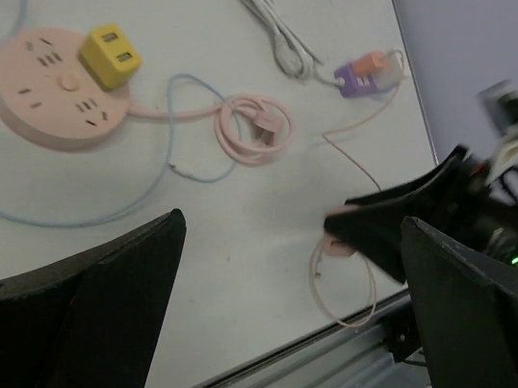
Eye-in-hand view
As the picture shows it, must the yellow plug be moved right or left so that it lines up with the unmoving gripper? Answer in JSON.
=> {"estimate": "right"}
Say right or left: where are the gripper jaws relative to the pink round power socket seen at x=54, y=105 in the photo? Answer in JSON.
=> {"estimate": "right"}
